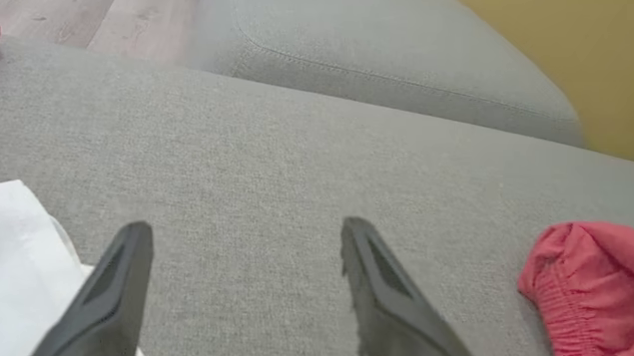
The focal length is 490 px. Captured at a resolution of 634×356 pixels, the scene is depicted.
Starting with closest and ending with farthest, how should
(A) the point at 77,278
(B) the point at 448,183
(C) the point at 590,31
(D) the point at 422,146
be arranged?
(A) the point at 77,278, (B) the point at 448,183, (D) the point at 422,146, (C) the point at 590,31

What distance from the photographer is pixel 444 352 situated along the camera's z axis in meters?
0.072

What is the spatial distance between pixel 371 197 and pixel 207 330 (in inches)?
5.85

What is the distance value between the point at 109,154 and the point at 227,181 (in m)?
0.069

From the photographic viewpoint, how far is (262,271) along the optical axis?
232 millimetres

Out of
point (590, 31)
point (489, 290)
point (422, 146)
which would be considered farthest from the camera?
point (590, 31)

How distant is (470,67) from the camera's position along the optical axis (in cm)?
74.5

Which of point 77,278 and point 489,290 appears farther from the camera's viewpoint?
point 489,290

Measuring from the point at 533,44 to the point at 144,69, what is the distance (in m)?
0.839

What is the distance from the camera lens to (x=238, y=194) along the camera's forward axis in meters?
0.273

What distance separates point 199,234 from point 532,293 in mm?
177

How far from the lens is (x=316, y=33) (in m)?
0.668

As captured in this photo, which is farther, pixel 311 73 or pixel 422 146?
pixel 311 73

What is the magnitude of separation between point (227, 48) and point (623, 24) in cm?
62.0

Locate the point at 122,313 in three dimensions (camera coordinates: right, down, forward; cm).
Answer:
(-3.3, 2.3, 7.8)

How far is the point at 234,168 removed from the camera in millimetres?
294

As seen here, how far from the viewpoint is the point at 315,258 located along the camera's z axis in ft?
0.823

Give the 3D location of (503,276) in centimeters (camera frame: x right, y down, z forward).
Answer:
(10.4, 5.6, 29.1)

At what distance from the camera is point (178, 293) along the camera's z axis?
0.206 meters

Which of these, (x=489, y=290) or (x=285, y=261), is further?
(x=489, y=290)

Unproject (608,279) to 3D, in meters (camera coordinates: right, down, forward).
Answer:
(0.140, 0.050, 0.255)

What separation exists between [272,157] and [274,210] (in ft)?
0.184

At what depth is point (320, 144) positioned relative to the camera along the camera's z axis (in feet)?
1.158
